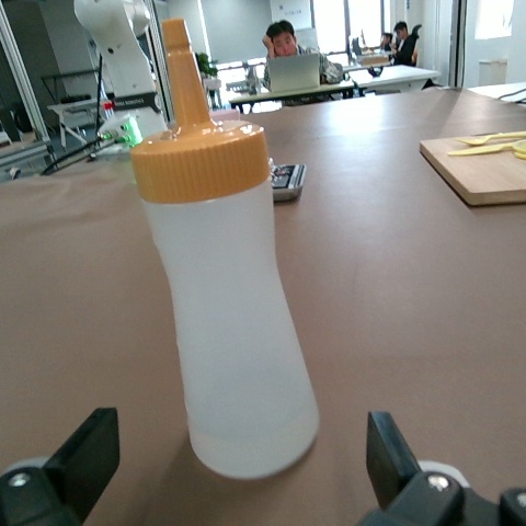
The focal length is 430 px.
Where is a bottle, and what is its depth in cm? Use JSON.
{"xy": [233, 329], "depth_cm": 17.8}
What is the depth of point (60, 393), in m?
0.279
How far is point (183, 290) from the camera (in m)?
0.174
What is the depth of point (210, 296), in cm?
17.0
